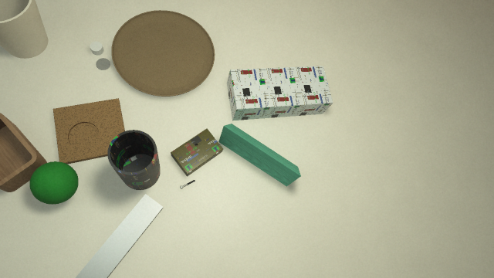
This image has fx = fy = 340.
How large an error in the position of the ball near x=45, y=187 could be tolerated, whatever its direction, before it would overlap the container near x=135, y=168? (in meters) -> 0.052
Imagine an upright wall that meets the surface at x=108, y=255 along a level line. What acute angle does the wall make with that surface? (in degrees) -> 90
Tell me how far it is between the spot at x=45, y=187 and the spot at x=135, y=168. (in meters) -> 0.116
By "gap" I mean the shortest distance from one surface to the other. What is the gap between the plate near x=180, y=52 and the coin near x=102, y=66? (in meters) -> 0.010
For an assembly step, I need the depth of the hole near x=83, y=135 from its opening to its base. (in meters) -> 0.004
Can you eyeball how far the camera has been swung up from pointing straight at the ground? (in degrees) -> 23
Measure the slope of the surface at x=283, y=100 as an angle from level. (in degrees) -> 0
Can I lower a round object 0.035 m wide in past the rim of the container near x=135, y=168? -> Yes
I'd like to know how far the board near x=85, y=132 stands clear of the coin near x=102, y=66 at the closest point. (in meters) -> 0.058
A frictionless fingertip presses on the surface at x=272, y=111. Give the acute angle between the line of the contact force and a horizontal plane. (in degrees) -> 0
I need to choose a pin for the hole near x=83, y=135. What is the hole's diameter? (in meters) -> 0.043
